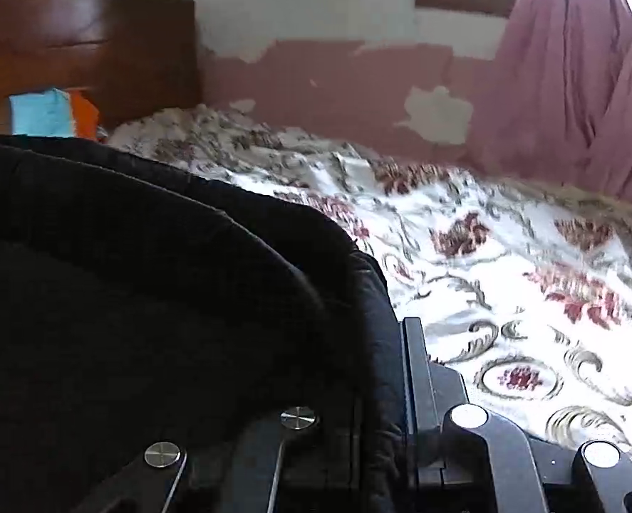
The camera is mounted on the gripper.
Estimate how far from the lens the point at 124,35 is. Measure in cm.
126.6 cm from the camera.
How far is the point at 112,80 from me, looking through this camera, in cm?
The camera is 128.0 cm from the point at 112,80.
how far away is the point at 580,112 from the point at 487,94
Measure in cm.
Roughly 26.7 cm.
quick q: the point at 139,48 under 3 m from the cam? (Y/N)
Y
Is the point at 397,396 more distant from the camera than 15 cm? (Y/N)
N
